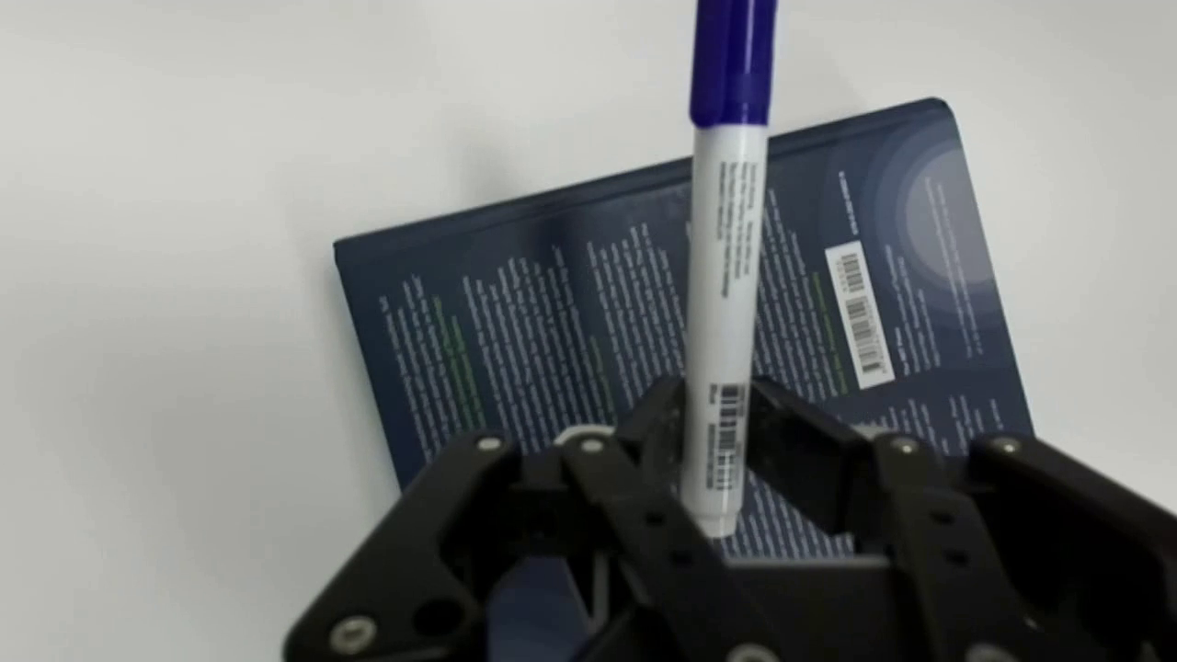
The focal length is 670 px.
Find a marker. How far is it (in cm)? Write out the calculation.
Location: (724, 249)
Edges: (689, 266), (759, 270)
Size in the image = √((759 - 689)² + (270 - 266)²) = 70 px
True size ≈ 1.5 cm
Distance from the camera = focal length · true size / size in the image = 670 · 1.5 / 70 = 14.4 cm
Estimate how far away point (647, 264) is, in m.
0.243
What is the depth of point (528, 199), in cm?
24.3
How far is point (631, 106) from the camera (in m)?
0.288
